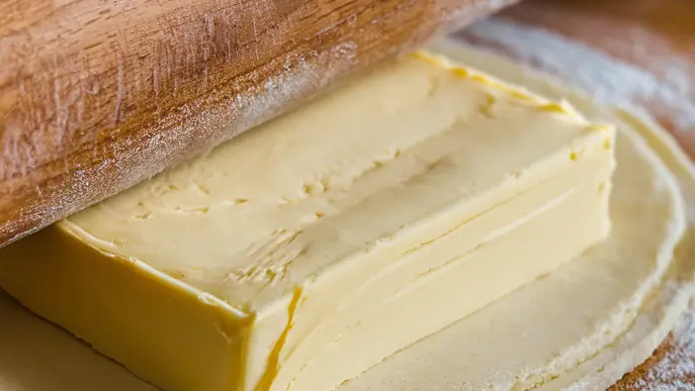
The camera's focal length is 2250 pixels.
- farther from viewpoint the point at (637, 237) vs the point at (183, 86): the point at (637, 237)
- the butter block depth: 414 mm
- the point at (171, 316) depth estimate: 403 mm
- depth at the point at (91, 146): 397 mm
